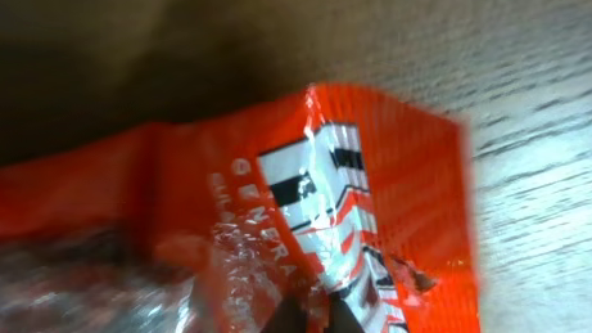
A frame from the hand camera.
How far away does point (569, 202) sit from the point where this was shot?

12 centimeters.

Give the depth of point (388, 93) relative to the camera.

11 centimeters.

Given 21 centimeters, is point (393, 287) nearer the camera than that?

Yep.

Say whether point (340, 291) sits closer to the lens than point (509, 327) does.

Yep.

So how far is point (388, 93) from point (569, 202)?

7 centimeters.

Find out if point (45, 22) is farther than 6.6 centimeters from the camera

Yep.

